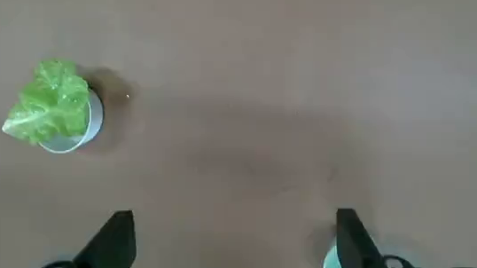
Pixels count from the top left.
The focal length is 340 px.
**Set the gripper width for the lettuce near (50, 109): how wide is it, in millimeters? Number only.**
110

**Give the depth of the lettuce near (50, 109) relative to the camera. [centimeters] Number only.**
54.1

